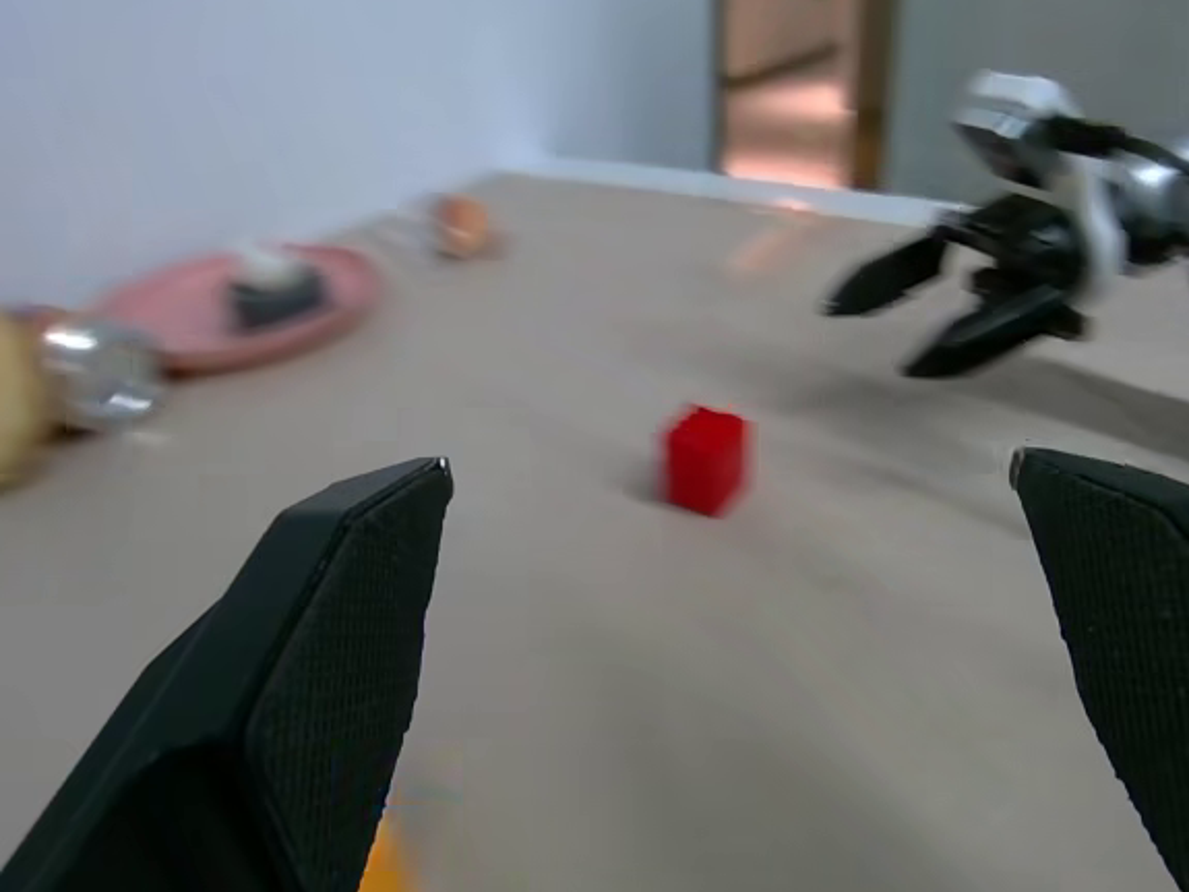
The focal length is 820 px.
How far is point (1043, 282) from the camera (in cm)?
36.5
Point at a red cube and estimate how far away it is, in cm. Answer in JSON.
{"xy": [706, 470], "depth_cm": 35.7}
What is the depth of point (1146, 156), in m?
0.350
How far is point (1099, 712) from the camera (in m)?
0.083
